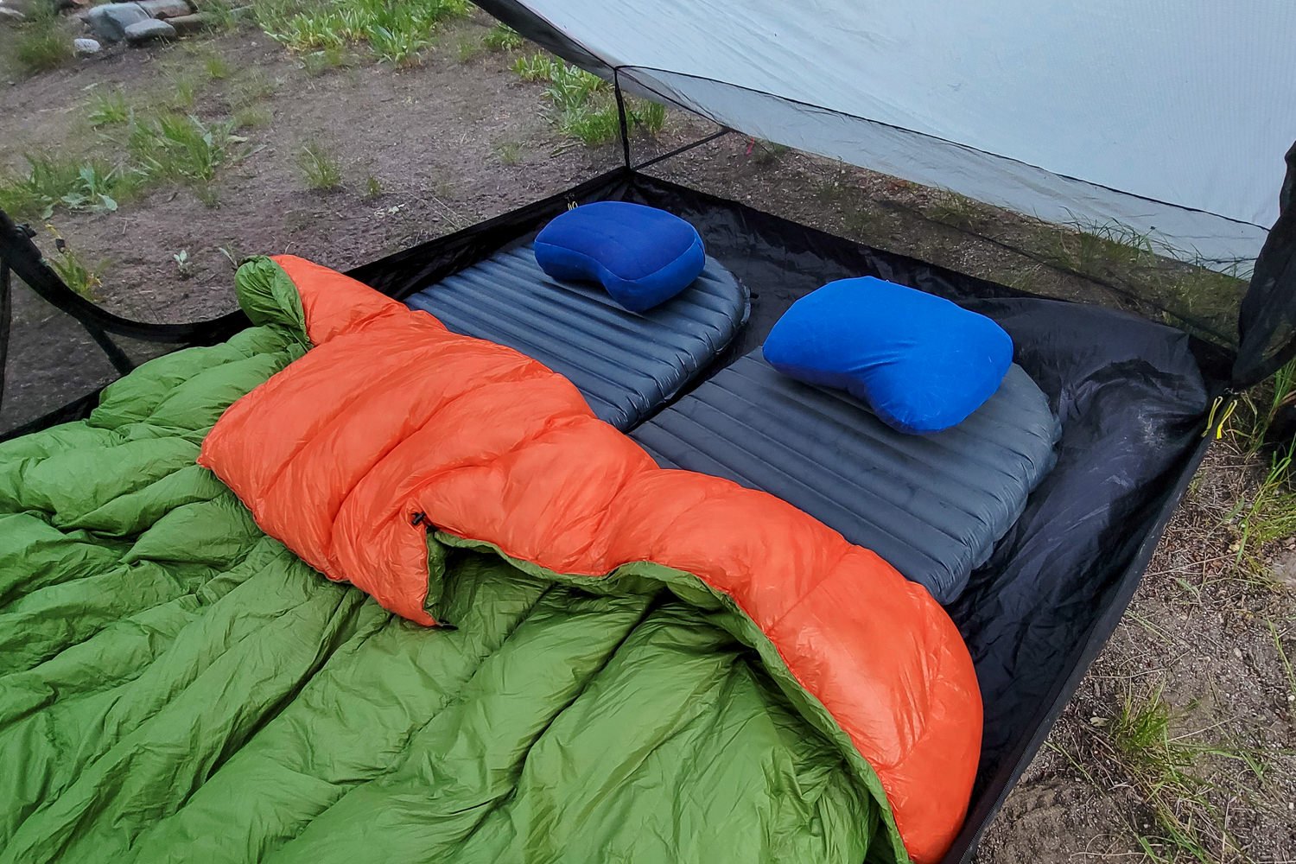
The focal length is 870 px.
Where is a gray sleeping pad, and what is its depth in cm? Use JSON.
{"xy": [868, 464], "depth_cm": 121.1}
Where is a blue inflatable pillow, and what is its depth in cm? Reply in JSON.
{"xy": [892, 352], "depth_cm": 120.4}
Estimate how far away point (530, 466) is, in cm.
101.3
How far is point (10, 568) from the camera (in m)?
1.06
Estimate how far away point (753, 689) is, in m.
0.91
